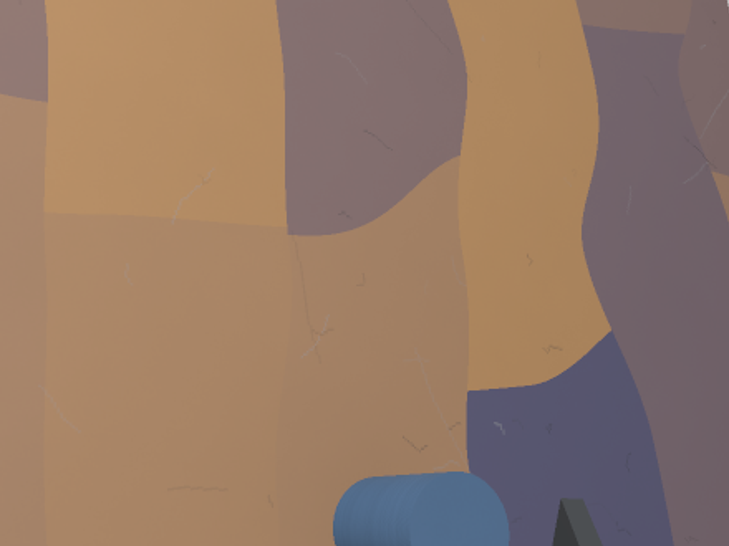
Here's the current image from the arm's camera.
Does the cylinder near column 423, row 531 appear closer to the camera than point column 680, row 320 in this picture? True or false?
True.
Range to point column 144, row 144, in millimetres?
That's 203 millimetres.
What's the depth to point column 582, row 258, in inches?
Around 10.3 inches.
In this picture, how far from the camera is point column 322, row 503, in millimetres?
Depth: 202 millimetres.
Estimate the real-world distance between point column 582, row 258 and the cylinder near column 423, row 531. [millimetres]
Somewhere around 118 millimetres.
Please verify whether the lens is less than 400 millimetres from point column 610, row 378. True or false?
True.
